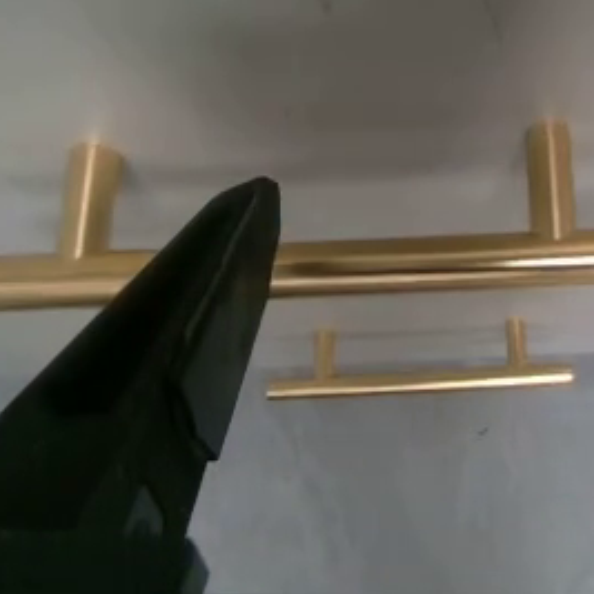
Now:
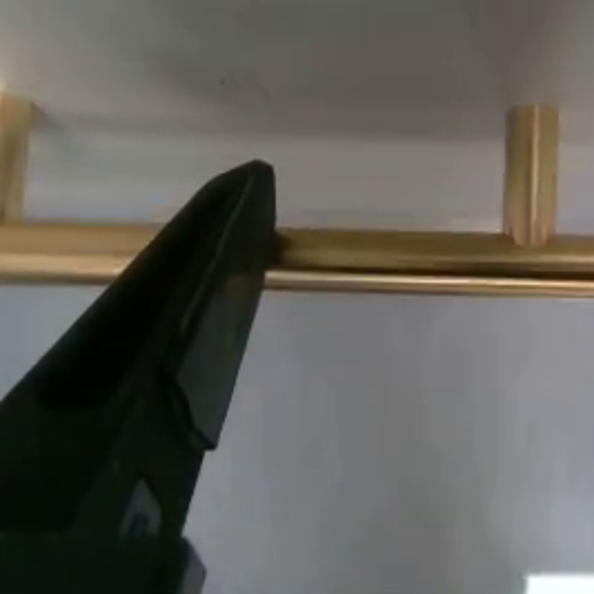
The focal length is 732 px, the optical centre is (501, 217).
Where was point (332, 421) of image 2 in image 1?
out of view
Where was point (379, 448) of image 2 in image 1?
out of view
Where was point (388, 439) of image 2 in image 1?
out of view
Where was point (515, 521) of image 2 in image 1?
out of view
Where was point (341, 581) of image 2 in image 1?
out of view
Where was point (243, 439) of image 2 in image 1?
out of view
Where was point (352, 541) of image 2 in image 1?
out of view
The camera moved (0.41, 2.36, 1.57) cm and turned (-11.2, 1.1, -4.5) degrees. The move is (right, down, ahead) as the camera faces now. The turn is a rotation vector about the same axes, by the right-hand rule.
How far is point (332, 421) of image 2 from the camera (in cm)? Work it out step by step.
In image 1: out of view, so can't triangulate
Estimated depth ≈ 52.7 cm
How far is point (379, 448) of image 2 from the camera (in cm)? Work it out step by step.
In image 1: out of view, so can't triangulate
Estimated depth ≈ 52.7 cm
